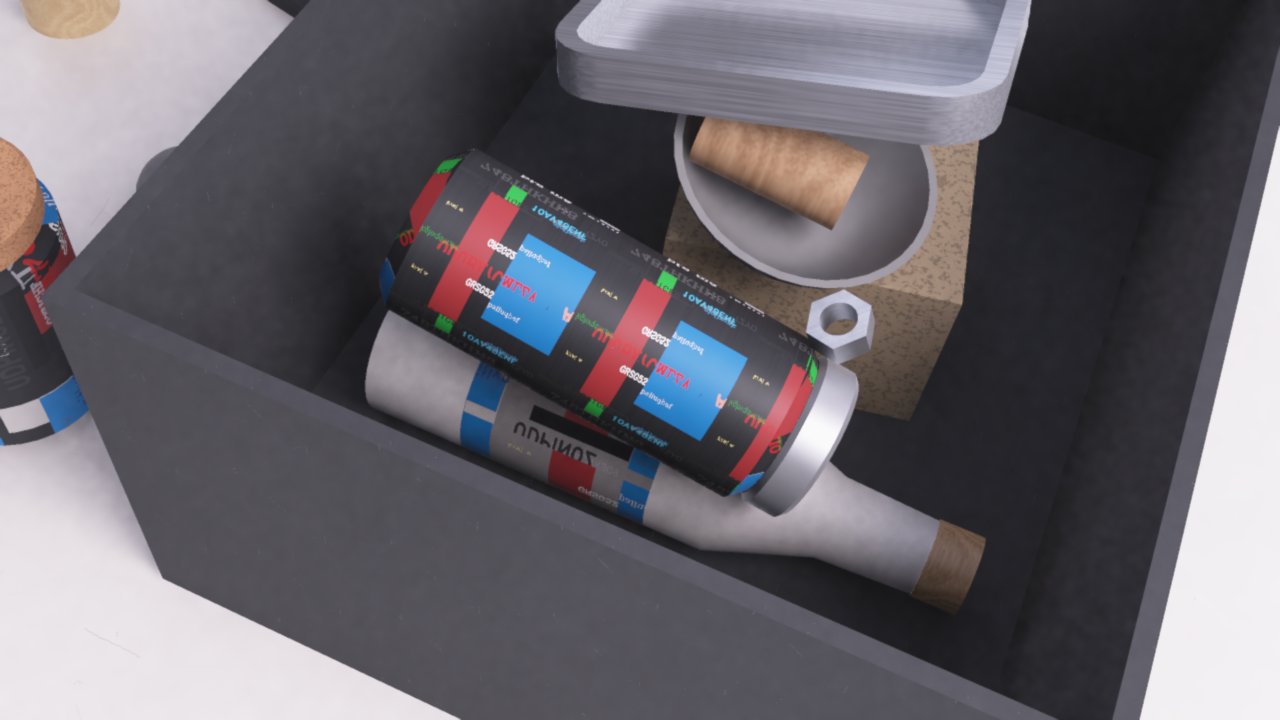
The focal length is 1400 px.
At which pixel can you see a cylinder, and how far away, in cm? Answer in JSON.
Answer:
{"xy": [783, 165], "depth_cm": 47.9}

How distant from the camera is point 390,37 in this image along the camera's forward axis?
501 millimetres

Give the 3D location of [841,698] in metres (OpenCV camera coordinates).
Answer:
(0.051, 0.086, 0.354)

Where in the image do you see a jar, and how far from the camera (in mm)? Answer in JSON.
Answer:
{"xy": [617, 333], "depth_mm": 432}

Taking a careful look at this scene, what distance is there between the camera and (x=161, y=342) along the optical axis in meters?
0.37

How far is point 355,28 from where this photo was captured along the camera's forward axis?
0.47m

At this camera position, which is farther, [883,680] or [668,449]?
[668,449]

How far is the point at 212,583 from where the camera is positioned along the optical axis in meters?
0.49

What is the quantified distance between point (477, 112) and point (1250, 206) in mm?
324

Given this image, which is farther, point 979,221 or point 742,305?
point 979,221

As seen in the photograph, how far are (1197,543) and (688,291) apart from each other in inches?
10.09

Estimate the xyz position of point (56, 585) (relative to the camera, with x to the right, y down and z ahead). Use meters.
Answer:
(-0.212, 0.082, 0.507)

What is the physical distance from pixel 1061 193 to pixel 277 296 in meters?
0.37

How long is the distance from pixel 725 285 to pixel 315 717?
21.6cm

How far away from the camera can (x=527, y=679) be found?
0.43 meters

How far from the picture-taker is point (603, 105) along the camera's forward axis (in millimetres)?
667

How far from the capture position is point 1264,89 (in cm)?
47.1

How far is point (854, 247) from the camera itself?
0.52m
